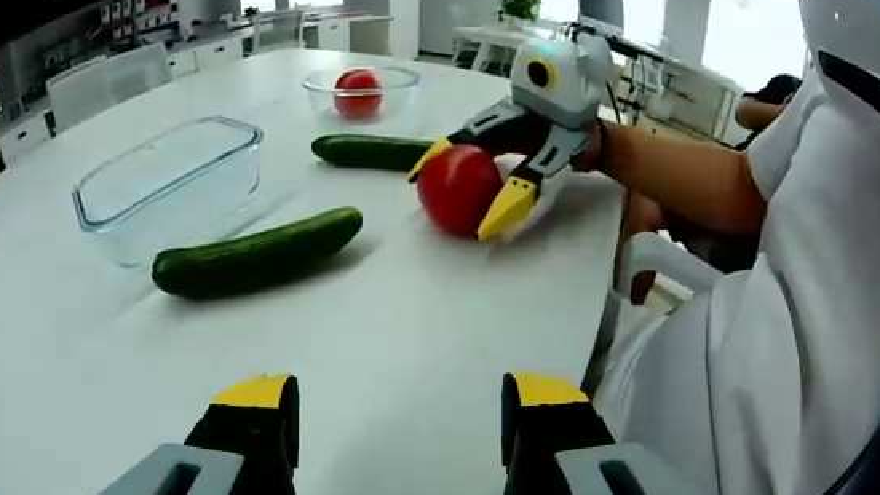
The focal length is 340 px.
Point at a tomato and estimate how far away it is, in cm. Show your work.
Location: (460, 181)
Edges: (436, 225), (477, 149)
Apparent span = sqrt((477 - 436)^2 + (225 - 149)^2) = 86 px
Actual span: about 6.6 cm
Distance from the camera = focal length * actual span / apparent span = 340 * 6.6 / 86 = 26.1 cm
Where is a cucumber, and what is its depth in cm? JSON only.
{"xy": [251, 262], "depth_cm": 20.7}
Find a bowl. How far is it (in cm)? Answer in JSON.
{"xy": [173, 190], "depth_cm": 22.1}
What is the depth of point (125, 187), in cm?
28.2
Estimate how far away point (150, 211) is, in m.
0.211
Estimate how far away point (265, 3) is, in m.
5.390
